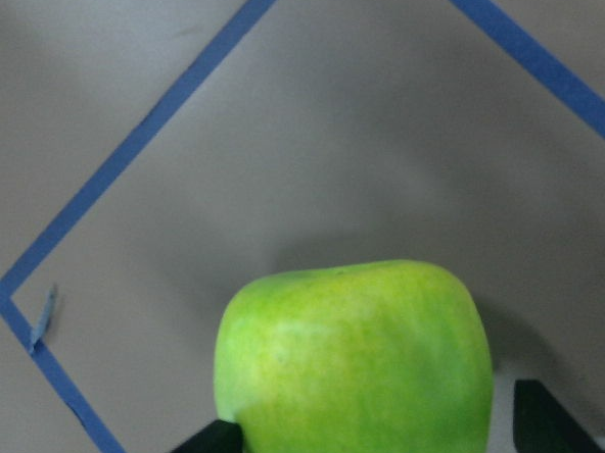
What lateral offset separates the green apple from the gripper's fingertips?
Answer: Left 0.7 centimetres.
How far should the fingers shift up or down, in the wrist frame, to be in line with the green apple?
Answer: Up 2.5 centimetres.
